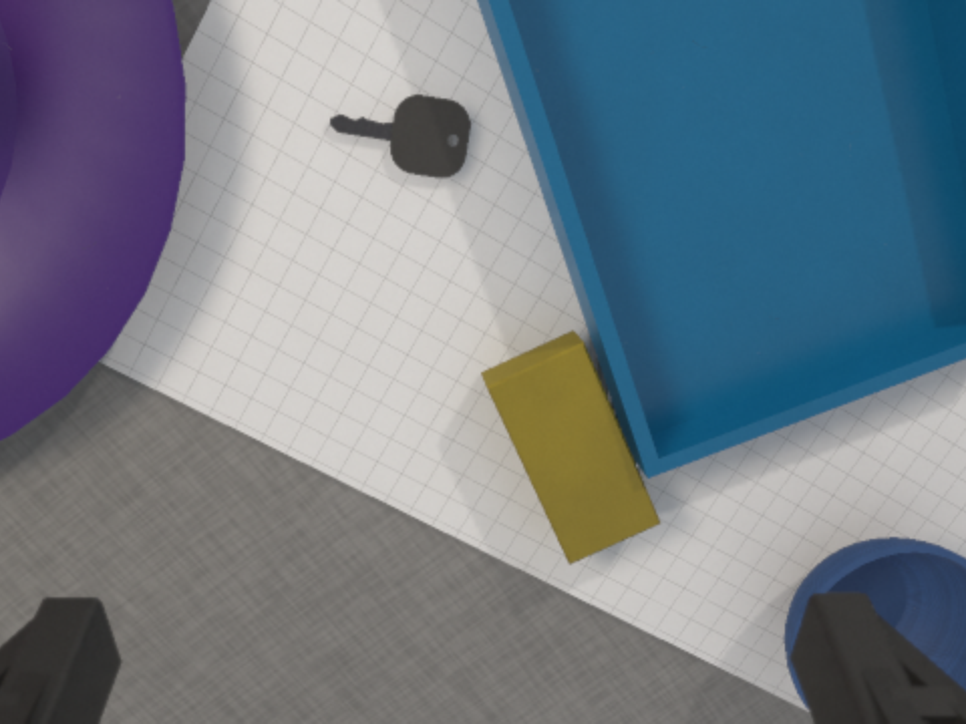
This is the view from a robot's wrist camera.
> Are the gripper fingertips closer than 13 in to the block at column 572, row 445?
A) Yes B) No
A
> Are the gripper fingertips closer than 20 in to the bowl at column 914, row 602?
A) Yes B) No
A
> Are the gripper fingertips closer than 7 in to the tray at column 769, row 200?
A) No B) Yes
A
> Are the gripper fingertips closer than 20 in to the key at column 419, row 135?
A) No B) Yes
B
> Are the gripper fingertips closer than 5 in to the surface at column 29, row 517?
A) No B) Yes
A
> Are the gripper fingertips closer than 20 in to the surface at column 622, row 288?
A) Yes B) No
A
